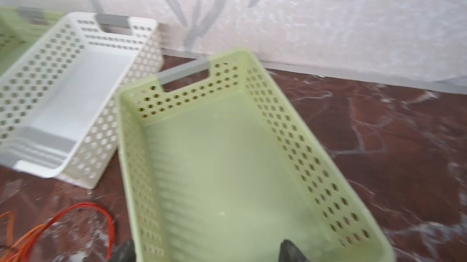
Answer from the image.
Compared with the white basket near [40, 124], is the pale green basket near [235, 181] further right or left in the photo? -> right
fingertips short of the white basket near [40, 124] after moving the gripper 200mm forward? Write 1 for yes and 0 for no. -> 1
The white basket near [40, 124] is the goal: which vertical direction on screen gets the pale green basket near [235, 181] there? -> up
